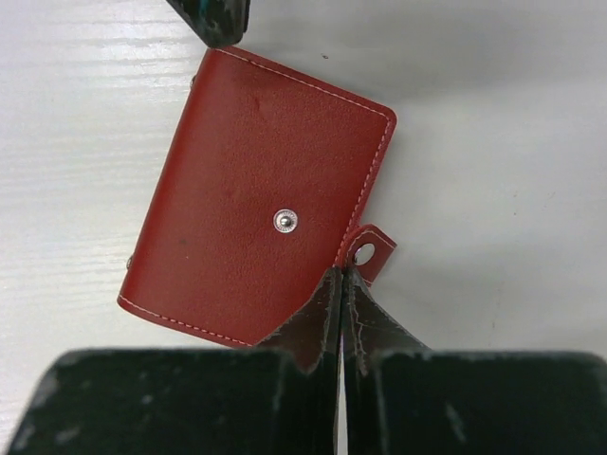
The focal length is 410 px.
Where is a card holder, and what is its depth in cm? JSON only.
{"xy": [282, 139], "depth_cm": 14.8}
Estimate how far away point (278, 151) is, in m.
0.149
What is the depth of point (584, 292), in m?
0.190
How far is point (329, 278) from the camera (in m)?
0.130
